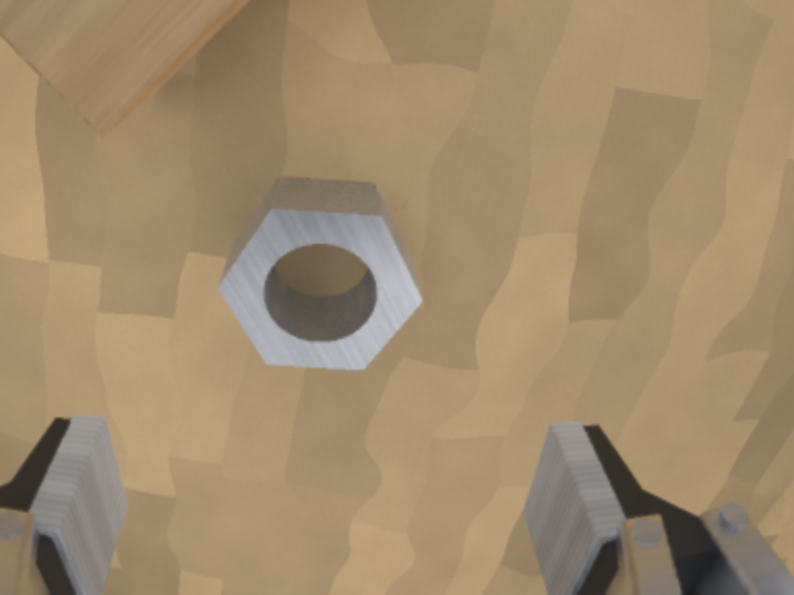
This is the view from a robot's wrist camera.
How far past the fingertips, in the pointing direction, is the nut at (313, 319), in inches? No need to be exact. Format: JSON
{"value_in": 2}

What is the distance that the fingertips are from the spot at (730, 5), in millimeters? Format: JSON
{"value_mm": 140}

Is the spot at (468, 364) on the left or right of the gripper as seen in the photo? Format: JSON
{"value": "right"}

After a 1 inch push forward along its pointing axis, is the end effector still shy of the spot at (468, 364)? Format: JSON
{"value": true}

